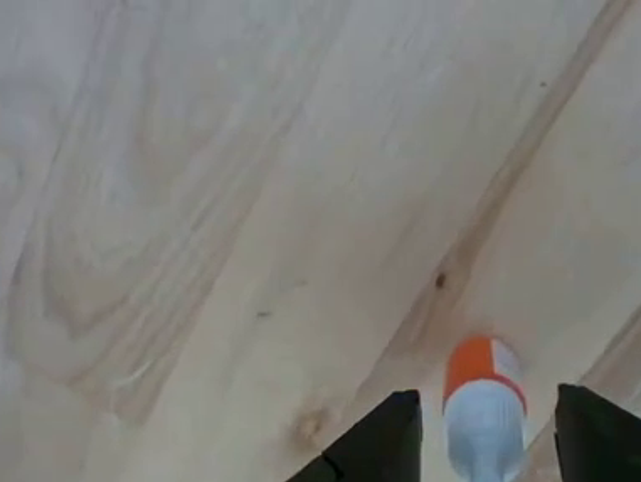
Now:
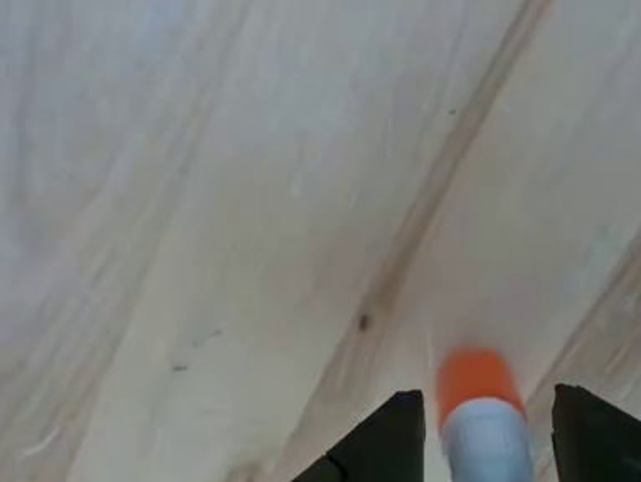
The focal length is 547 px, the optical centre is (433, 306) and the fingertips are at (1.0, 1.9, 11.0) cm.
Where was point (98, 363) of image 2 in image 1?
[191, 303]
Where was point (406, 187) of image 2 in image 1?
[493, 155]
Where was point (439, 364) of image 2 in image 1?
[508, 331]
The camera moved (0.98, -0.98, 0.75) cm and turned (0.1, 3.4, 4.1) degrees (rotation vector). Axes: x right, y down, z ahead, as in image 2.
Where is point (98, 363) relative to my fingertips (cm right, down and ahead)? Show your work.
Same point in image 1: (191, 303)
Lens distortion: small
Corrected for the turn = (191, 303) rotated by (-0.1, -3.4, -4.1) degrees = (152, 323)
Parallax in x = 152 - 98 = 54 px
Pixels from centre = 152 - 433 = -281 px
Depth = (focal length · move right - pixels from centre · move ahead) / parallax = (547 · 0.98 - (-281) · 0.75) / 54 = (536.06 - (-210.75)) / 54 = 746.81 / 54 = 13.8 cm
Right of the camera ≈ -8.6 cm
Down from the camera ≈ 1.5 cm
From the fingertips = (right, down, depth) - fingertips = (-8.6, 1.5, 13.8) - (1.0, 1.9, 11.0) = (-9.6, -0.4, 2.8) cm
Between the fingers? no
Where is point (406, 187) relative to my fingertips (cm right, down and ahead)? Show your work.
Same point in image 1: (493, 155)
Lens distortion: small
Corrected for the turn = (493, 155) rotated by (-0.1, -3.4, -4.1) degrees = (449, 154)
Parallax in x = 449 - 406 = 43 px
Pixels from centre = 449 - 433 = 16 px
Depth = (focal length · move right - pixels from centre · move ahead) / parallax = (547 · 0.98 - 16 · 0.75) / 43 = (536.06 - 12) / 43 = 524.06 / 43 = 12.2 cm
Right of the camera = (x - centre x) · depth / focal length = (406 - 433) · 12.2 / 547 = -0.6 cm
Down from the camera = (y - centre y) · depth / focal length = (187 - 306) · 12.2 / 547 = -2.7 cm
From the fingertips = (right, down, depth) - fingertips = (-0.6, -2.7, 12.2) - (1.0, 1.9, 11.0) = (-1.6, -4.6, 1.2) cm
Between the fingers? no
